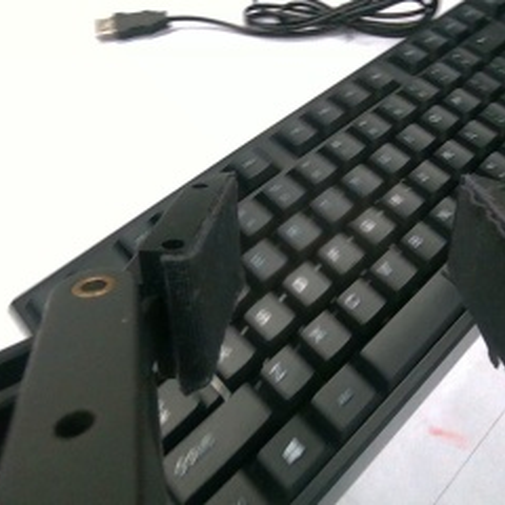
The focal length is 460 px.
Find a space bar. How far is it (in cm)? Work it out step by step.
Location: (419, 322)
Endpoints: (396, 315), (428, 347)
Size in pixels = √((428 − 396)² + (347 − 315)²) = 45 px
Real size ≈ 1.6 cm
Depth = focal length × real size / size in pixels = 460 × 1.6 / 45 = 16.4 cm
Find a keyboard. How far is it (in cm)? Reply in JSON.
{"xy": [478, 99], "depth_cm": 22.9}
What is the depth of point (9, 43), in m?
0.280
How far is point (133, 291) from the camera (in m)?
0.073
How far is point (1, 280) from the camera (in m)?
0.192
